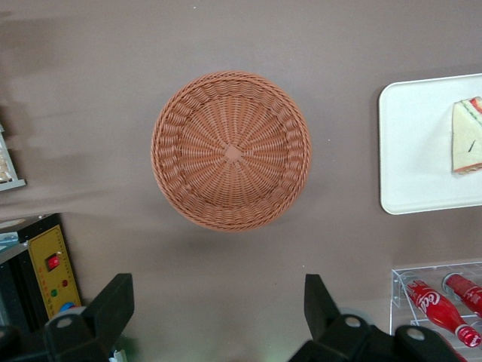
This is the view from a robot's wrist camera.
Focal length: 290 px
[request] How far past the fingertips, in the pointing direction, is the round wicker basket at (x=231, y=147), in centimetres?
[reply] 43 cm
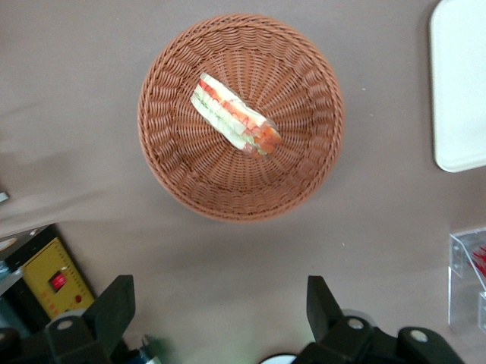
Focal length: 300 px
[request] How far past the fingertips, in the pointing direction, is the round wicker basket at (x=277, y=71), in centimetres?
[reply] 30 cm
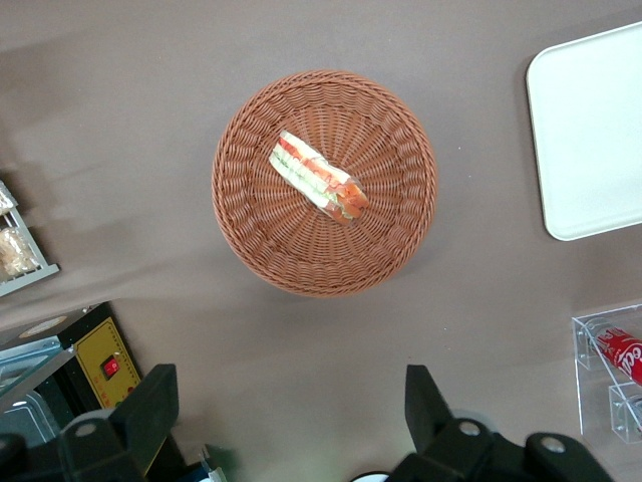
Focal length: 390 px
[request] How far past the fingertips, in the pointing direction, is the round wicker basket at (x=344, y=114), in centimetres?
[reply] 39 cm
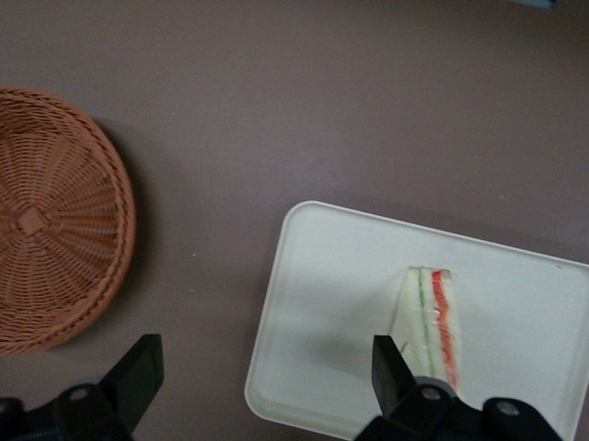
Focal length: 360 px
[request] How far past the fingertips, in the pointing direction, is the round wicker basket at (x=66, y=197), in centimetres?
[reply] 27 cm
